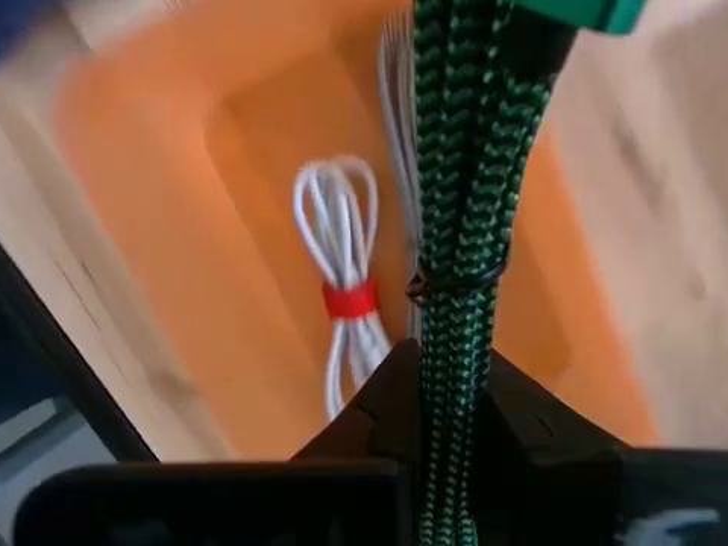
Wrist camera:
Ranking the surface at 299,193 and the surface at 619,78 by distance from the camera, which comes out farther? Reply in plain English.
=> The surface at 299,193 is further.
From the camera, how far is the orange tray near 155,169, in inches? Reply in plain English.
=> 8.7 in, roughly.
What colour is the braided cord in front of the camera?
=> Green and black
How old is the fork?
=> I can't tell the fork's age from a photo.
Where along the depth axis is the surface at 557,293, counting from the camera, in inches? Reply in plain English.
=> Estimated at 7.9 in.
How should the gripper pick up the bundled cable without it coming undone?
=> Grip it gently around the wrapped middle so the loops stay together.
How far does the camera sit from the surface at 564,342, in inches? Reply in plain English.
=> I'd say 8.1 in.
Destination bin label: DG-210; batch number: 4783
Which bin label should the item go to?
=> DG-210
